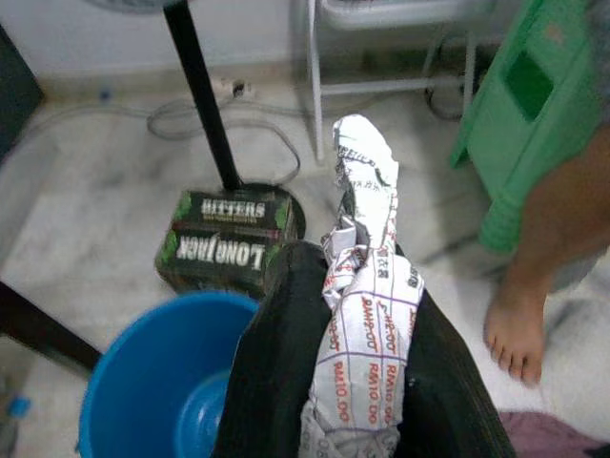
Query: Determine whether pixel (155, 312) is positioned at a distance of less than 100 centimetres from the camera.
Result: Yes.
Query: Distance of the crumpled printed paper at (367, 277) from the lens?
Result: About 6.4 centimetres.
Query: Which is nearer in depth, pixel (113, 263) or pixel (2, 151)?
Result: Pixel (113, 263).
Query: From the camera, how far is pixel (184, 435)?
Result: About 64.9 centimetres.
